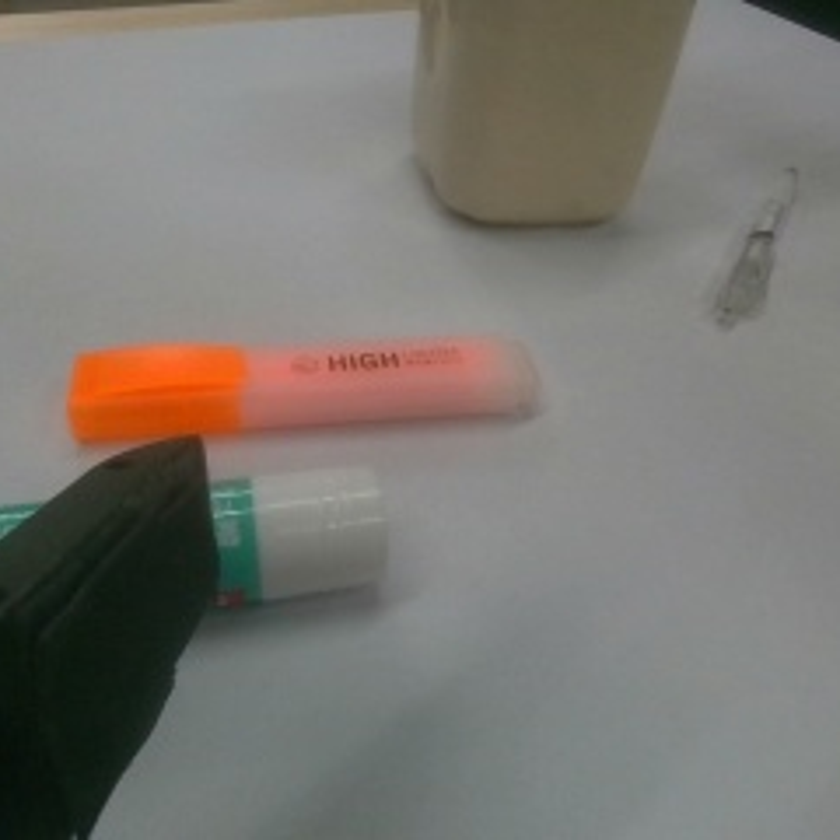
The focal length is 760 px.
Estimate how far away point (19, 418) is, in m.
0.191
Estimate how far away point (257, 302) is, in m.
0.240
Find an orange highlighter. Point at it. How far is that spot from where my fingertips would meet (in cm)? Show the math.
Where the fingertips would meet: pixel (537, 470), depth ≈ 11.4 cm
Orange highlighter: pixel (148, 390), depth ≈ 18.6 cm
Forward = object depth - fingertip depth = 18.6 - 11.4 = 7.2 cm
Right of the fingertips ≈ -8.9 cm
Down from the fingertips ≈ -1.5 cm
Distance = √(forward² + right² + down²) = √(7.2² + (-8.9)² + (-1.5)²) = 11.5 cm
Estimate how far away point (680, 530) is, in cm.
19.8
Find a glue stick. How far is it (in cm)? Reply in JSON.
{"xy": [299, 519], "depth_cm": 15.3}
